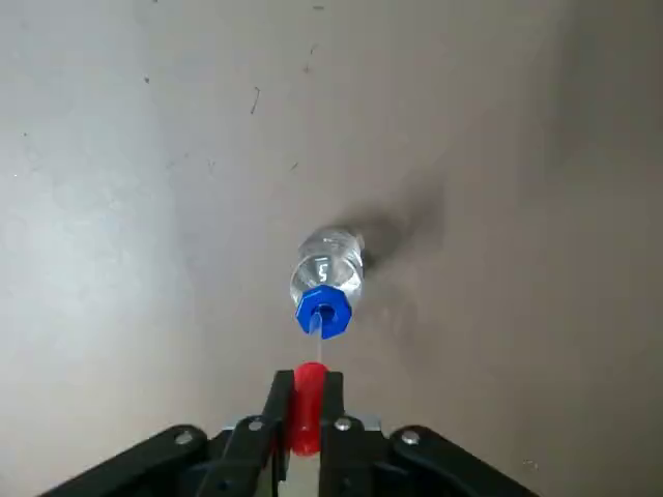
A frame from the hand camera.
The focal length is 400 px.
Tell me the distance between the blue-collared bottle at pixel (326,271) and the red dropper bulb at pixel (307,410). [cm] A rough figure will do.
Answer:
The distance is about 16 cm.
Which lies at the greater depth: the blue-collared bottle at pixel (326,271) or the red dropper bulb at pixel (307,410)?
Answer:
The blue-collared bottle is deeper.
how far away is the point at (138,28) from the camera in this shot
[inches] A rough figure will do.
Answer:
Depth: 12 in.
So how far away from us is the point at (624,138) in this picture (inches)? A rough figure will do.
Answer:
Close to 13 in.
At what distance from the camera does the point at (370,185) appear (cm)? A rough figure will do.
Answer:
About 34 cm from the camera.
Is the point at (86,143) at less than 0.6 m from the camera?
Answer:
yes
